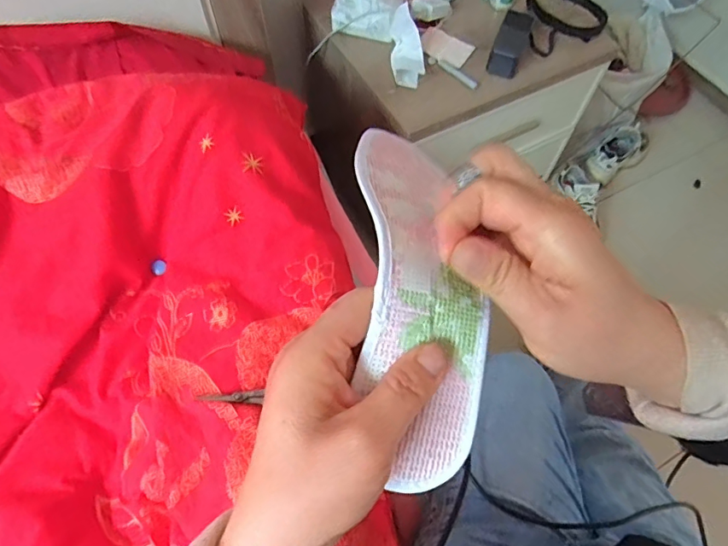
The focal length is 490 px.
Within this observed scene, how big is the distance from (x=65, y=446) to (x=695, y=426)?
0.547 meters

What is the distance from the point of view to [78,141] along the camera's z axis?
56.4 cm

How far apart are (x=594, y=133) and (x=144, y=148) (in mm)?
1110

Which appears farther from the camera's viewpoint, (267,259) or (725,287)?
(725,287)

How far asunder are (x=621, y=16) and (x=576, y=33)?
453 mm

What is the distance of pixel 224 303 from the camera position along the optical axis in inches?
20.79

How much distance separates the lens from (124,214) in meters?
0.560

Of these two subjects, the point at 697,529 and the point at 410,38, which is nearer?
the point at 697,529

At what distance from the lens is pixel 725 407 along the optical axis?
0.218m

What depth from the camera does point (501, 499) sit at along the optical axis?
488mm

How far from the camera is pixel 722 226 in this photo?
4.599 ft

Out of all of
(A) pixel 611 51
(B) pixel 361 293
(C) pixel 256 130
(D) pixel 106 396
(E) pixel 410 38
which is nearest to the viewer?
(B) pixel 361 293

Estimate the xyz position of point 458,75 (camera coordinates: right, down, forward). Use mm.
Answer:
(172, -356, 880)

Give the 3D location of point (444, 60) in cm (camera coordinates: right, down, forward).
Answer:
(14.6, -38.5, 88.7)

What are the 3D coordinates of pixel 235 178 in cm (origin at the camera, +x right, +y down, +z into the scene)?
(-14.4, -10.7, 56.0)

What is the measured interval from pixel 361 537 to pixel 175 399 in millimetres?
221

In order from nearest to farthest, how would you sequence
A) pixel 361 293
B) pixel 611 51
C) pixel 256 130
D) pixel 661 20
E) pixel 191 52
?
pixel 361 293 < pixel 256 130 < pixel 191 52 < pixel 611 51 < pixel 661 20

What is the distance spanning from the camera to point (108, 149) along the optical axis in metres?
0.558

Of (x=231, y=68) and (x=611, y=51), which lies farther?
(x=611, y=51)

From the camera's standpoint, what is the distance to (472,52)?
35.70 inches

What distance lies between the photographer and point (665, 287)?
1.519 metres

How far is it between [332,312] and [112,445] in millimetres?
422

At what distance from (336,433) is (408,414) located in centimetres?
3.2
